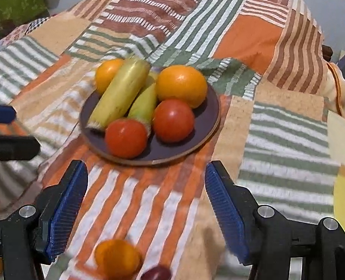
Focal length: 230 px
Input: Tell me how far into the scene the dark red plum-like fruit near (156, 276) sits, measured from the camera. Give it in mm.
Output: About 170 millimeters from the camera.
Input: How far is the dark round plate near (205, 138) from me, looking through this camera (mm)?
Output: 274 millimeters or so.
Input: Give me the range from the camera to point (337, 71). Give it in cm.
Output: Looks like 40.8 centimeters.
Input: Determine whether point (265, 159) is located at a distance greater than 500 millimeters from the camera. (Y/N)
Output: N
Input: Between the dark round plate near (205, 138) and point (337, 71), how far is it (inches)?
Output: It comes to 15.0 inches.
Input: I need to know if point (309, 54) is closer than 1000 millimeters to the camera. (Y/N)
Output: Y
